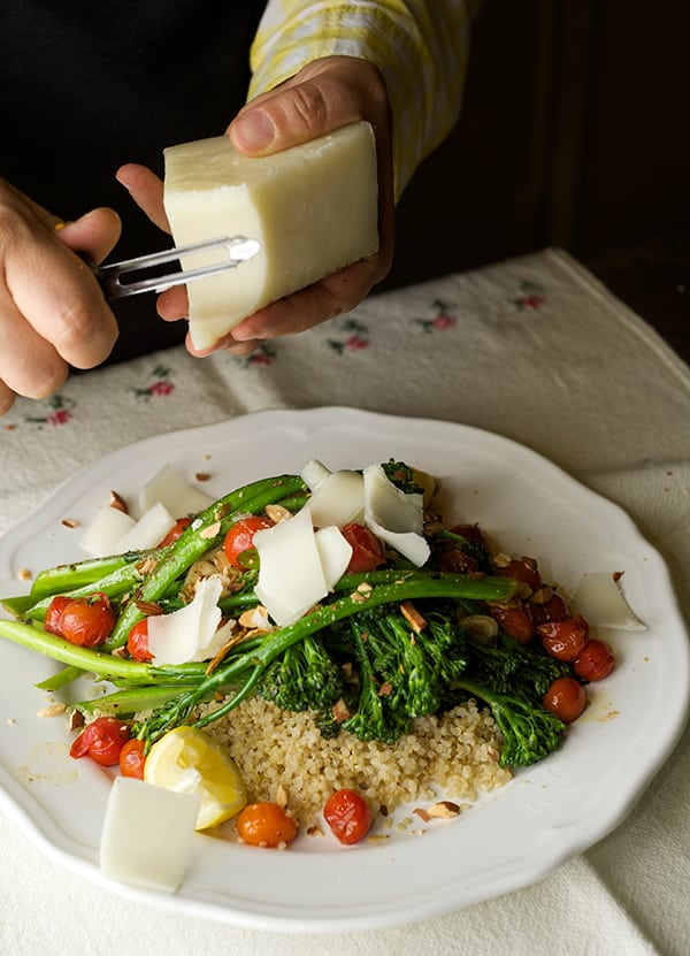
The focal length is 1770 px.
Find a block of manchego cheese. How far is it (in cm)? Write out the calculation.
Pixel: (274, 214)
Endpoints: (184, 265), (375, 163)
Span in the image = √((375 - 184)² + (265 - 163)²) = 217 px
Actual span ≈ 9.8 cm
Depth = focal length · actual span / span in the image = 1770 · 9.8 / 217 = 79.9 cm
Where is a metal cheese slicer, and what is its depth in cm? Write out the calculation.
Pixel: (145, 264)
Endpoints: (101, 284), (260, 245)
Span in the image = √((260 - 101)² + (284 - 245)²) = 164 px
Actual span ≈ 7.0 cm
Depth = focal length · actual span / span in the image = 1770 · 7.0 / 164 = 75.5 cm
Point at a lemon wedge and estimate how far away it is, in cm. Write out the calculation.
Pixel: (197, 773)
Endpoints: (158, 740), (239, 810)
Span in the image = √((239 - 158)² + (810 - 740)²) = 107 px
Actual span ≈ 4.6 cm
Depth = focal length · actual span / span in the image = 1770 · 4.6 / 107 = 76.1 cm
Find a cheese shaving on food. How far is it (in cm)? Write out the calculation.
Pixel: (297, 566)
Endpoints: (273, 619), (309, 509)
Span in the image = √((309 - 273)² + (619 - 509)²) = 116 px
Actual span ≈ 5.1 cm
Depth = focal length · actual span / span in the image = 1770 · 5.1 / 116 = 77.8 cm
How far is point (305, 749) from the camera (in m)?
0.78
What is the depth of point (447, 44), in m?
1.04
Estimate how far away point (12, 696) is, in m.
0.82
